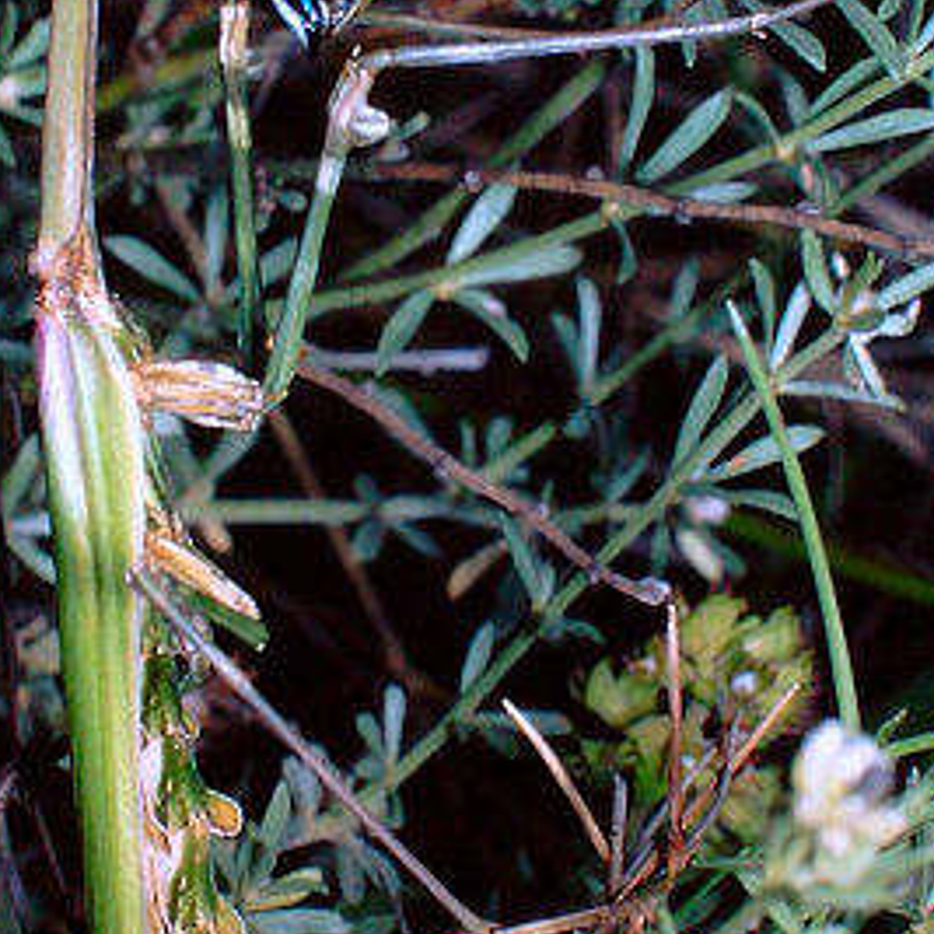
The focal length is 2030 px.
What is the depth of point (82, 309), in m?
0.077
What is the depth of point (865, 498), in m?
0.128
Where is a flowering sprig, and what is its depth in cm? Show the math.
Pixel: (715, 704)
Endpoints: (627, 774), (799, 627)
Span in the image = √((799 − 627)² + (774 − 627)²) = 226 px
Actual span ≈ 1.0 cm
Depth = focal length × actual span / span in the image = 2030 × 1.0 / 226 = 9.0 cm
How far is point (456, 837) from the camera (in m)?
0.110
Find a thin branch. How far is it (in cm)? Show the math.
Pixel: (477, 480)
Endpoints: (299, 362), (659, 603)
Span in the image = √((659 − 299)² + (603 − 362)²) = 433 px
Actual span ≈ 1.9 cm
Depth = focal length × actual span / span in the image = 2030 × 1.9 / 433 = 8.9 cm
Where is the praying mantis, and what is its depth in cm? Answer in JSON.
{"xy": [110, 355], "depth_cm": 7.7}
